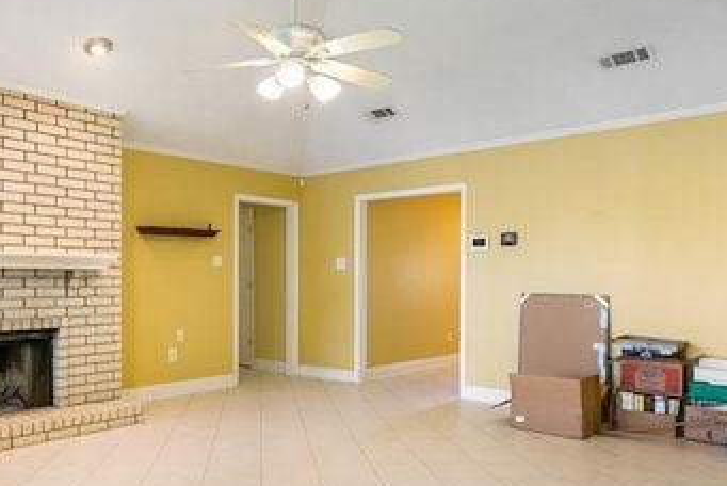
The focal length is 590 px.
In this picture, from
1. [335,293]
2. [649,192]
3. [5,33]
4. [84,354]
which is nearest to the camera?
[5,33]

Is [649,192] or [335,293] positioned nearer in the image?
[649,192]

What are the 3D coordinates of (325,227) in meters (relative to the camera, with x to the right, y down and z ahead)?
(-0.53, -0.18, 7.36)

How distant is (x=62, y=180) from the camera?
460 centimetres

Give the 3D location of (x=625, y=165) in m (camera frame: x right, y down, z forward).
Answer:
(2.14, -0.63, 5.59)

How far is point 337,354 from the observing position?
23.7 ft

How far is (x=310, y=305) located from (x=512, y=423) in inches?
121

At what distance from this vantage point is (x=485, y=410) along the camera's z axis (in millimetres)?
5805

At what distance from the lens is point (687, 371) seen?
5.08 m

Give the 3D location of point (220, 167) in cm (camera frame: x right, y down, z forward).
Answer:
(-164, -84, 652)

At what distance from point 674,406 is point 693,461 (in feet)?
2.19

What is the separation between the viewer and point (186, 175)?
243 inches

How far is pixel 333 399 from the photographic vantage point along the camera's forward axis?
604 cm

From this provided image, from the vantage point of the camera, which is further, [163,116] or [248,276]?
[248,276]

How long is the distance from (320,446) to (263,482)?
3.02 feet

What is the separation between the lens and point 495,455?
432cm

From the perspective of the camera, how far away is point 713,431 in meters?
4.85

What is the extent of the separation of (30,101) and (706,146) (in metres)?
5.31

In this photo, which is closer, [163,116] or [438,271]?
[163,116]

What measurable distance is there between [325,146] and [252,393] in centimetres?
288

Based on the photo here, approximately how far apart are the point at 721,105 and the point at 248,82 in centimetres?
372

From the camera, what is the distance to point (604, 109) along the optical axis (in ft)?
18.1

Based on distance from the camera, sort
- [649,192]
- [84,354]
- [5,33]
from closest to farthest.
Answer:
[5,33], [84,354], [649,192]
